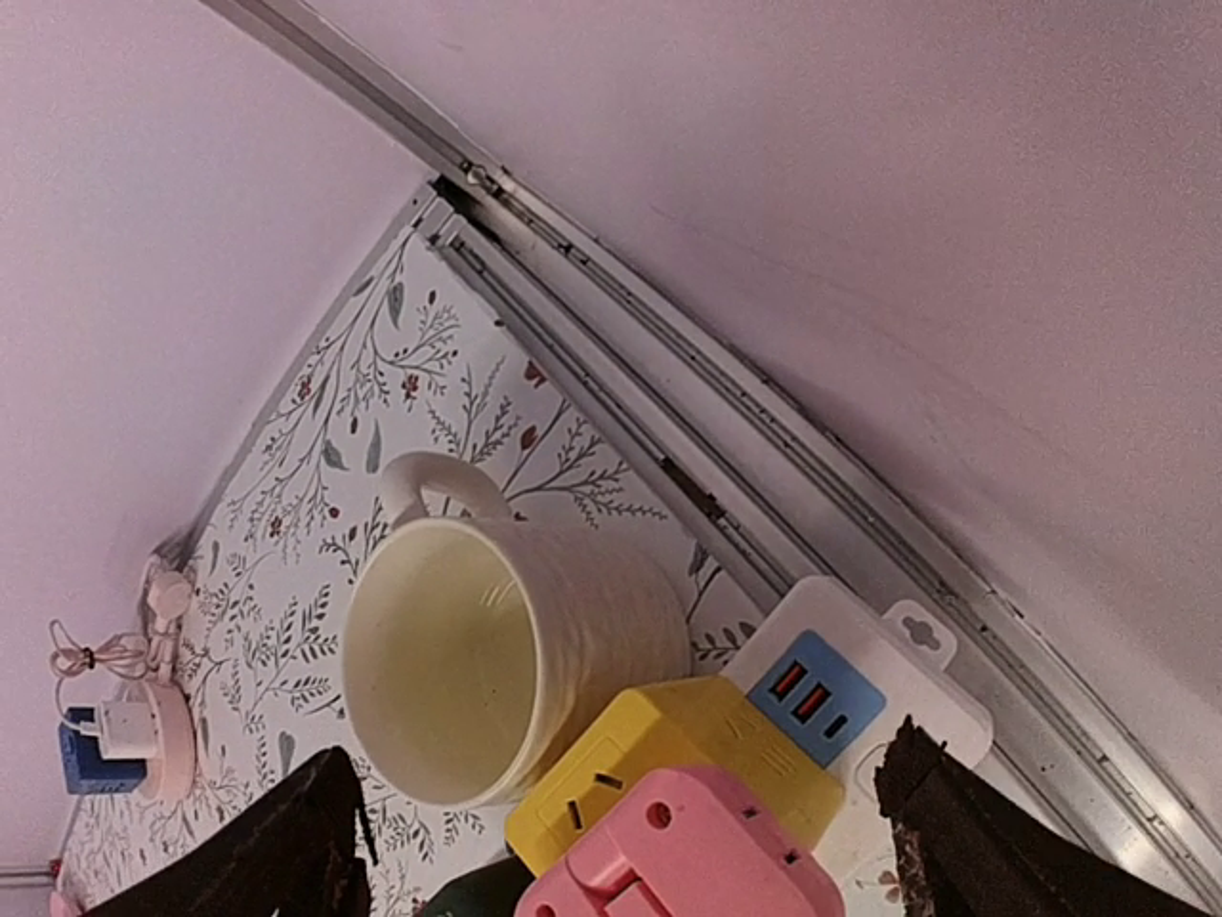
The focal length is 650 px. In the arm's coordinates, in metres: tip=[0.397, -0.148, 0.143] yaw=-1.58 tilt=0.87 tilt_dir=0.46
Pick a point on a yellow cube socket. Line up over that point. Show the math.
Yellow cube socket: at (694, 721)
Spot straight below the gripper: (698, 755)
Error right in the picture ~ -0.011 m
Error up in the picture ~ 0.005 m
Picture right, in the arm's axes = (cos(yaw), sin(yaw)) = (cos(-1.58), sin(-1.58)) = (-0.009, -1.000)
Picture up, in the arm's axes = (-sin(yaw), cos(yaw)) = (1.000, -0.009)
Move = error right * picture right + error up * picture up = -0.011 * (-0.009, -1.000) + 0.005 * (1.000, -0.009) = (0.005, 0.011) m
Target = tip + move = (0.397, -0.148) + (0.005, 0.011) = (0.402, -0.137) m
Distance to move = sqrt(0.005**2 + 0.011**2) = 0.012 m
Lined up already (within 0.02 m)? 0.012 < 0.02, so yes
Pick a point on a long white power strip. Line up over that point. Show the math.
Long white power strip: at (837, 673)
Spot straight below the gripper: (698, 755)
Error right in the picture ~ 0.016 m
Error up in the picture ~ 0.012 m
Picture right, in the arm's axes = (cos(yaw), sin(yaw)) = (cos(-1.58), sin(-1.58)) = (-0.009, -1.000)
Picture up, in the arm's axes = (-sin(yaw), cos(yaw)) = (1.000, -0.009)
Move = error right * picture right + error up * picture up = 0.016 * (-0.009, -1.000) + 0.012 * (1.000, -0.009) = (0.012, -0.016) m
Target = tip + move = (0.397, -0.148) + (0.012, -0.016) = (0.409, -0.164) m
Distance to move = sqrt(0.012**2 + (-0.016)**2) = 0.02000 m
Lined up already (within 0.02 m)? 0.02000 >= 0.02, so no
